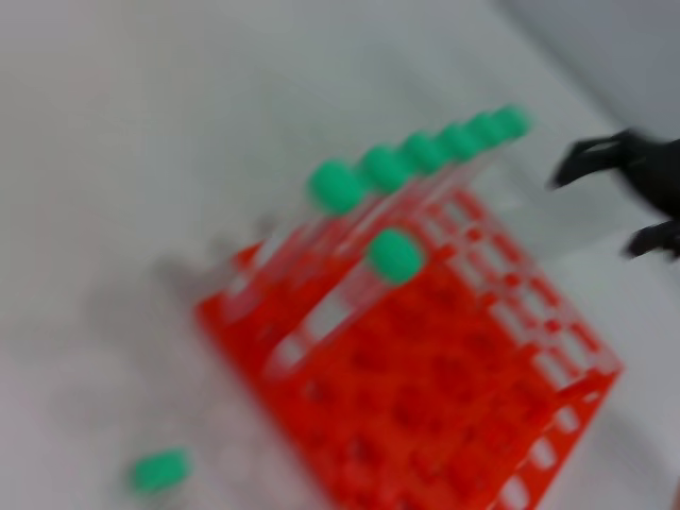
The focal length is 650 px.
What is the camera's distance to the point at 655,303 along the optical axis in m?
0.622

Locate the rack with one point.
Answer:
[456, 414]

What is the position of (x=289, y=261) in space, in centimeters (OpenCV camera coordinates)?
(-1.9, 0.2, 27.8)

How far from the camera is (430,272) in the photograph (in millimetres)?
393

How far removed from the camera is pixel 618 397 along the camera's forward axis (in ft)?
1.627

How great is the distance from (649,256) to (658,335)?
12.0 cm

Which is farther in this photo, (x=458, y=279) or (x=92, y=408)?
(x=458, y=279)

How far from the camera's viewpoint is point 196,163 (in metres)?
0.377

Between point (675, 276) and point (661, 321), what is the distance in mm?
101

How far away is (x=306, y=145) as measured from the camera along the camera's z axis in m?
0.451

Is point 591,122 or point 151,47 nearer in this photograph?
point 151,47

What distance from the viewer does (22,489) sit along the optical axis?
9.19 inches

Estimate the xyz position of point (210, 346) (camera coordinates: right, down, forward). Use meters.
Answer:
(-0.058, 0.043, 0.311)

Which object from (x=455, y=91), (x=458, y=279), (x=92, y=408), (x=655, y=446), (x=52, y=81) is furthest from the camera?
(x=455, y=91)

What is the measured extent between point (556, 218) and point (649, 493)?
25.4 centimetres

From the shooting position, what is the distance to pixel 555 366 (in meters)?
0.414

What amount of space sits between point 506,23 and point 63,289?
0.729 metres

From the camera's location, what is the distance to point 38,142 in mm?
323
